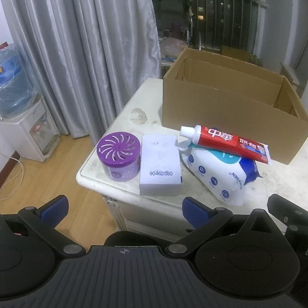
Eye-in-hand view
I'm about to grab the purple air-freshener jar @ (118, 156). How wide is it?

I'd say 5.8 cm.

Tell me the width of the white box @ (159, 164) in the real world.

Approximately 5.4 cm.

